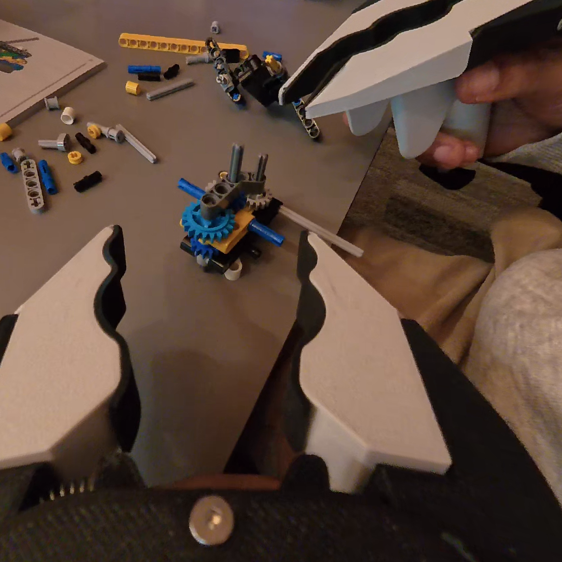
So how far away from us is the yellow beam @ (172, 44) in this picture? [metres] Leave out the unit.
0.277
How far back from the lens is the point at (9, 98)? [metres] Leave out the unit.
0.206
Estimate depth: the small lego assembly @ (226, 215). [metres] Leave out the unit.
0.149
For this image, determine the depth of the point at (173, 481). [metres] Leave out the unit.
0.127
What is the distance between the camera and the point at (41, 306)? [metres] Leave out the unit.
0.084
